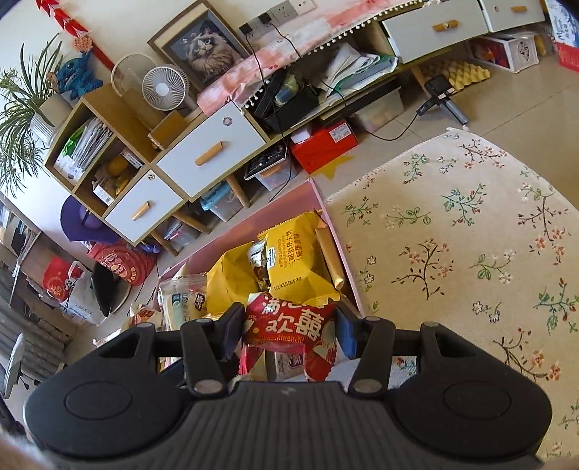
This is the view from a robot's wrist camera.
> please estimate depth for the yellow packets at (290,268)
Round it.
about 0.22 m
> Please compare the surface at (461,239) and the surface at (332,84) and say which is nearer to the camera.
the surface at (461,239)
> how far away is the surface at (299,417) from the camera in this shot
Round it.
about 0.05 m
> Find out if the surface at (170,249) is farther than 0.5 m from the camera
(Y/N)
Y
